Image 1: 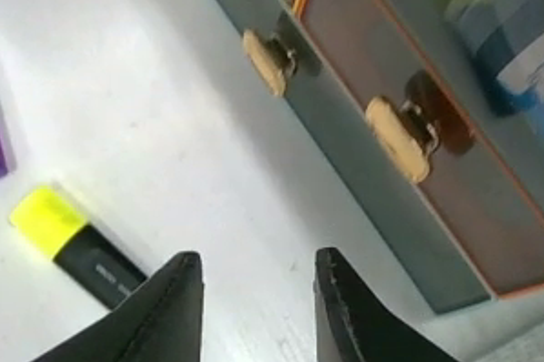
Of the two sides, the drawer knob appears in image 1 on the right.
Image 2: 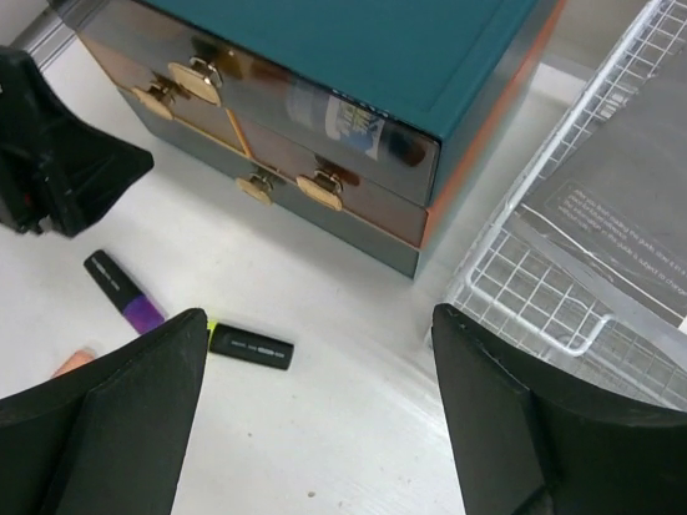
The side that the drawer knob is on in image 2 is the left.
